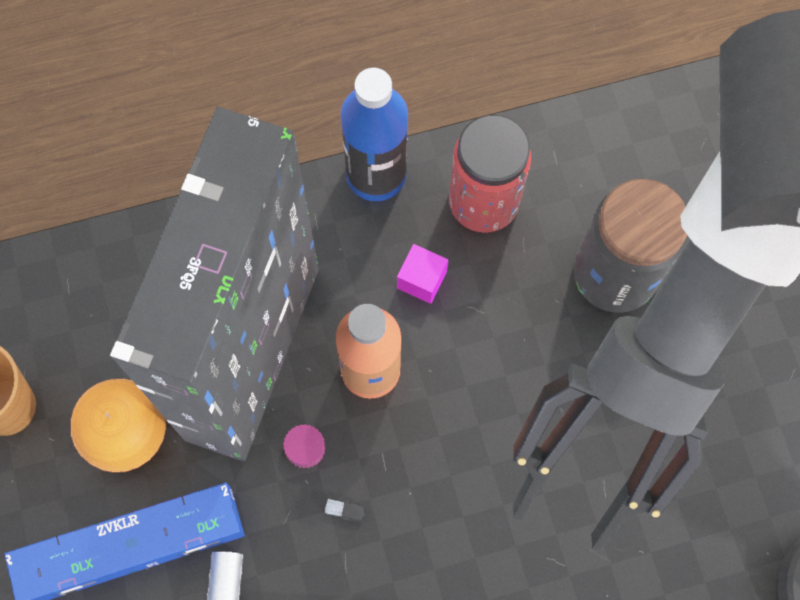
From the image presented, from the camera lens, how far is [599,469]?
3.623ft

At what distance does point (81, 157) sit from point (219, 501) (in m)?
0.997

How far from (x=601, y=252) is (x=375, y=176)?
22.1 centimetres

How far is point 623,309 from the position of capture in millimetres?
1132

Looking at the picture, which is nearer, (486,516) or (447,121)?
(486,516)

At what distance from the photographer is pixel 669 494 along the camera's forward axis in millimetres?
734

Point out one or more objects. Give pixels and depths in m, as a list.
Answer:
- cap [304, 446]: 1.090 m

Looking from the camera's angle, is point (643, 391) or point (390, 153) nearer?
point (643, 391)

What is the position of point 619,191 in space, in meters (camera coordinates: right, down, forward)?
(0.182, -0.090, 1.027)

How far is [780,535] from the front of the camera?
3.569 ft

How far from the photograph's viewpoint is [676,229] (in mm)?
1017

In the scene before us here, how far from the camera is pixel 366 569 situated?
1.077 meters

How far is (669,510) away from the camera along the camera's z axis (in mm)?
1094

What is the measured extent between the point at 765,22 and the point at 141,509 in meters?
0.679

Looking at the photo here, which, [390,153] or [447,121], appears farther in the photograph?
[447,121]

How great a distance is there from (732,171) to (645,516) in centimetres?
55.0

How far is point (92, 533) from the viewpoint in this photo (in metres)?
1.049

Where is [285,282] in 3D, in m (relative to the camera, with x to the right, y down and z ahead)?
(-0.094, -0.014, 1.016)
